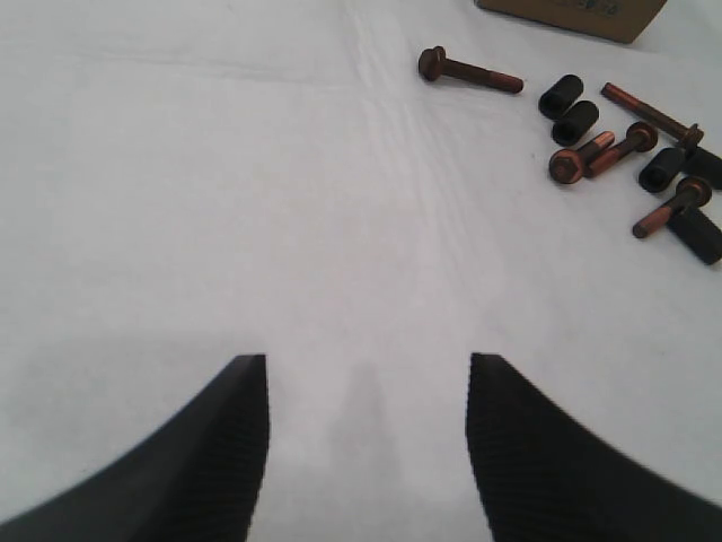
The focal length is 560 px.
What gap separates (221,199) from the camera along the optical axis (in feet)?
0.79

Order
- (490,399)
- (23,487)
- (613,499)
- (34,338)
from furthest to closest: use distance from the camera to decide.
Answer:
(34,338), (23,487), (490,399), (613,499)

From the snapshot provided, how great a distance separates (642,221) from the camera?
32.2 centimetres

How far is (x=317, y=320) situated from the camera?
0.22 meters

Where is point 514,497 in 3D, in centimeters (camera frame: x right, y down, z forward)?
(2.5, 4.0, 9.1)

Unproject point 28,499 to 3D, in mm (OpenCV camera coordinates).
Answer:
(-94, 71, 158)

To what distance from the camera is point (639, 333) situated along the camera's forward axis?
0.904 ft

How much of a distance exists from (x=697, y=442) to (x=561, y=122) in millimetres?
190

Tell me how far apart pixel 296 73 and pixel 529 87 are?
0.16 meters

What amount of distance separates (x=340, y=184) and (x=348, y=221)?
0.02 metres

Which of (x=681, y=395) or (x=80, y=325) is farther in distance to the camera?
(x=681, y=395)

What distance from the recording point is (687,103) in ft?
1.43

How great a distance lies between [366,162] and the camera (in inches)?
11.08

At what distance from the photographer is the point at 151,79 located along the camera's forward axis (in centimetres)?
26.6

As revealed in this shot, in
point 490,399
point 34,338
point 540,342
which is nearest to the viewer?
point 490,399

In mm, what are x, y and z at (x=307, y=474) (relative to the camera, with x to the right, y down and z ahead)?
(-18, 76, 186)

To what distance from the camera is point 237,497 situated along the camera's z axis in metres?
0.10

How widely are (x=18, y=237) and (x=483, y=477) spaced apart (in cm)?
18.1

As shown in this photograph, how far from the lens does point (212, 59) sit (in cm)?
28.8

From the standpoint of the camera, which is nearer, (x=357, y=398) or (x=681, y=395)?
(x=357, y=398)

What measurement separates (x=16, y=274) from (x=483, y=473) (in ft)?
0.56

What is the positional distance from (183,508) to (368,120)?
0.836ft
